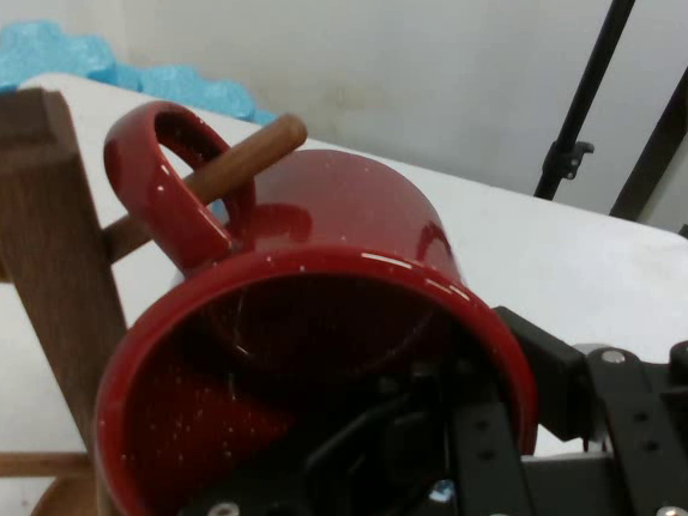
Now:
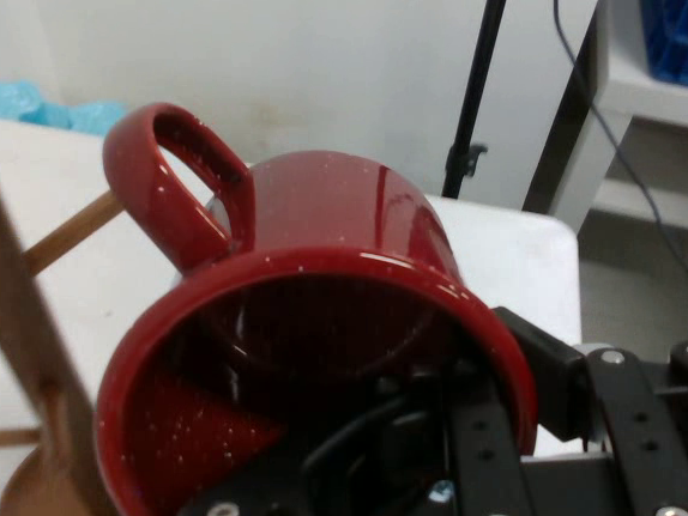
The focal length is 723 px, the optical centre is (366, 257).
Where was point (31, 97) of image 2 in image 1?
[102, 54]
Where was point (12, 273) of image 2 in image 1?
[85, 254]
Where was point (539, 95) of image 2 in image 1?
[645, 95]
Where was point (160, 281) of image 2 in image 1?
hidden
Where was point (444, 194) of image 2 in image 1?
[536, 195]
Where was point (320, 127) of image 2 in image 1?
[397, 113]
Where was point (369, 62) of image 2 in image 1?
[460, 46]
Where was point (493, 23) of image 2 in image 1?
[625, 4]
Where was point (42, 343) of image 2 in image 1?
[112, 348]
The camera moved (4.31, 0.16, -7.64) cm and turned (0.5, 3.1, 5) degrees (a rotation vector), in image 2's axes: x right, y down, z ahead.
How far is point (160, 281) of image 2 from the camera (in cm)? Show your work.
Match in image 1: hidden, so can't triangulate
Estimated depth ≈ 59.0 cm
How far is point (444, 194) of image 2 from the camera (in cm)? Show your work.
Match in image 1: (536, 195)
Lens distortion: small
Corrected for the turn = (536, 195) rotated by (-0.5, -3.1, -5) degrees = (489, 189)
Parallax in x = 489 - 444 = 45 px
Pixels from centre = 489 - 366 = 123 px
Depth = (focal length × move right - pixels from centre × move ahead) / parallax = (723 × 4.31 - 123 × (-7.64)) / 45 = (3116.13 - (-939.72)) / 45 = 4055.85 / 45 = 90.1 cm
